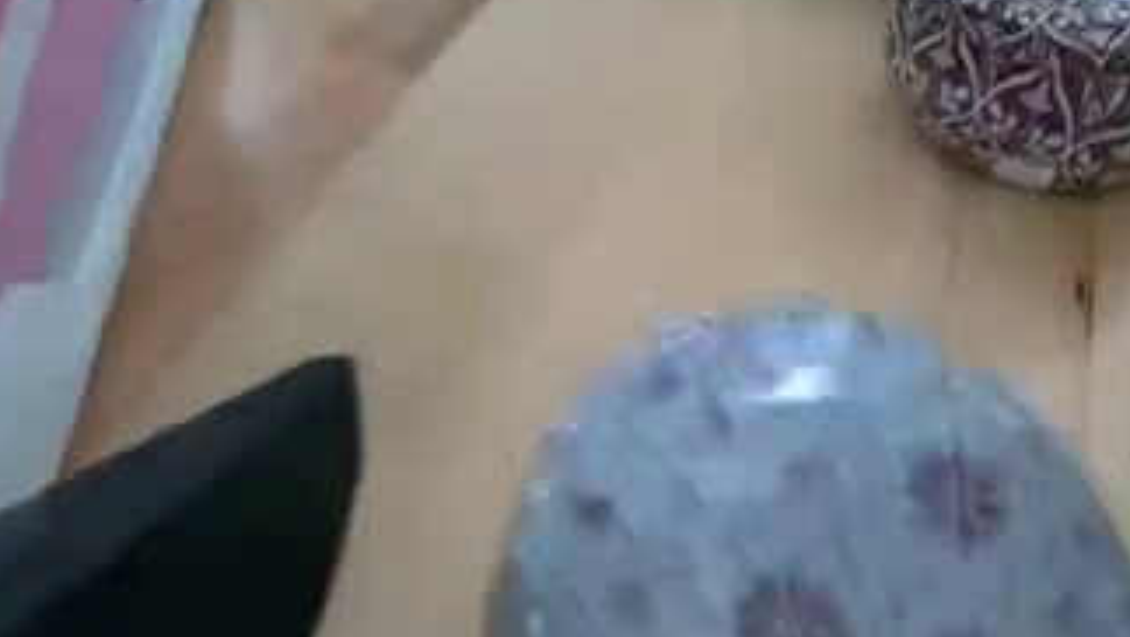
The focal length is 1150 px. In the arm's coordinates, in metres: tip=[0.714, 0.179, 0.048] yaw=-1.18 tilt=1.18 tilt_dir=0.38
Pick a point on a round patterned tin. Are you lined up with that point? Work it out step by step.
Round patterned tin: pixel (820, 600)
Going straight down, the gripper lands at: (768, 404)
Offset right in the image ≈ 0.002 m
Offset up in the image ≈ -0.022 m
Image right, in the arm's axes = (cos(yaw), sin(yaw)) = (cos(-1.18), sin(-1.18)) = (0.381, -0.925)
Image up, in the arm's axes = (-sin(yaw), cos(yaw)) = (0.925, 0.381)
Move = offset right · image right + offset up · image up = 0.002 · (0.381, -0.925) + (-0.022) · (0.925, 0.381) = (-0.020, -0.010) m
Goal = tip + move = (0.714, 0.179) + (-0.020, -0.010) = (0.694, 0.169) m
Length of the move = √((-0.020)² + (-0.010)²) = 0.022 m
Lined up (within 0.02 m)? 0.022 ≥ 0.02, so no
